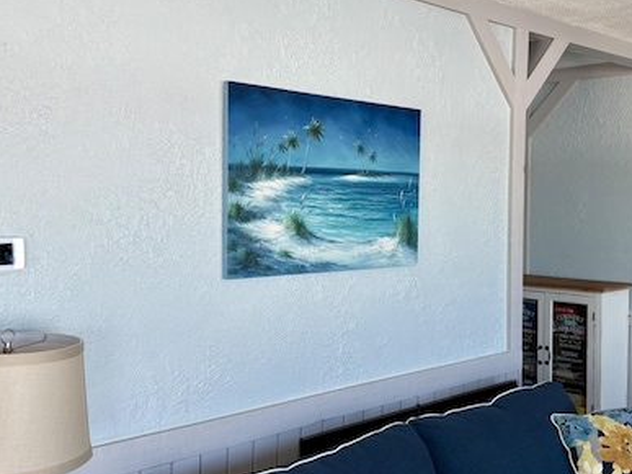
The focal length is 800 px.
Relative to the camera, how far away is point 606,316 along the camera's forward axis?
4.43 metres

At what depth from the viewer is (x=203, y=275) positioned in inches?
98.7

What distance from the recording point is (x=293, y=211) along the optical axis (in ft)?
8.85

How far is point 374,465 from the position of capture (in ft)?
7.44

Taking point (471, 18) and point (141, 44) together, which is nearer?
point (141, 44)

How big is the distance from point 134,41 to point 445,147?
142 cm

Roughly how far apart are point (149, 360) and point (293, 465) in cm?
53

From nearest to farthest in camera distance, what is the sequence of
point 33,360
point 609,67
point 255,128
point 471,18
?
point 33,360
point 255,128
point 471,18
point 609,67

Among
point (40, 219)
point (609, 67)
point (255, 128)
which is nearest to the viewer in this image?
point (40, 219)

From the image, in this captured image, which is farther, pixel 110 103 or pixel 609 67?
pixel 609 67

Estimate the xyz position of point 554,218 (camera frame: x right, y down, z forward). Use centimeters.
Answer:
(153, -12, 503)

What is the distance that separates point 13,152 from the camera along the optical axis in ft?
6.93

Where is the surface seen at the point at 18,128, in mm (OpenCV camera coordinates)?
(-759, -279, 2117)

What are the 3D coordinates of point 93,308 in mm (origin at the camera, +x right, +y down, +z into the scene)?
(-611, 196, 2275)

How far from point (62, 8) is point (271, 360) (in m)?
1.25

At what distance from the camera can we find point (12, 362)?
5.58 ft

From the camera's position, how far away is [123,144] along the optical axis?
2.31 m

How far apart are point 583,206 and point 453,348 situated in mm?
2006

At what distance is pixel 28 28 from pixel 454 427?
5.61 feet

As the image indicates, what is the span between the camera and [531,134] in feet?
16.9

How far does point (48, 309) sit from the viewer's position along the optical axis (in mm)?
2189

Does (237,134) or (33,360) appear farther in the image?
(237,134)

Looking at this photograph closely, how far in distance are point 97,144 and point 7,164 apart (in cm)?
25
